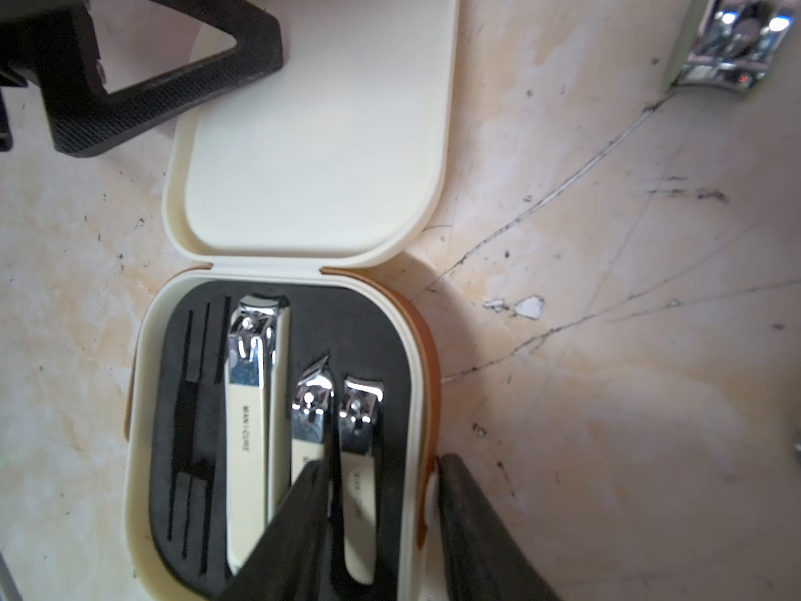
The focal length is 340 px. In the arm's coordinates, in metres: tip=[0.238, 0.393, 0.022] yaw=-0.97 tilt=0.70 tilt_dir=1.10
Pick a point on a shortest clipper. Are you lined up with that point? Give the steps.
Shortest clipper: pixel (361, 416)
Going straight down, the gripper lands at: (376, 489)
Offset right in the image ≈ 0.000 m
Offset up in the image ≈ 0.021 m
Image right, in the arm's axes = (cos(yaw), sin(yaw)) = (cos(-0.97), sin(-0.97)) = (0.565, -0.825)
Image up, in the arm's axes = (-sin(yaw), cos(yaw)) = (0.825, 0.565)
Move = offset right * image right + offset up * image up = 0.000 * (0.565, -0.825) + 0.021 * (0.825, 0.565) = (0.017, 0.012) m
Goal = tip + move = (0.238, 0.393) + (0.017, 0.012) = (0.255, 0.405) m
Length of the move = sqrt(0.017^2 + 0.012^2) = 0.021 m
Lined up (within 0.02 m)? 0.021 >= 0.02, so no
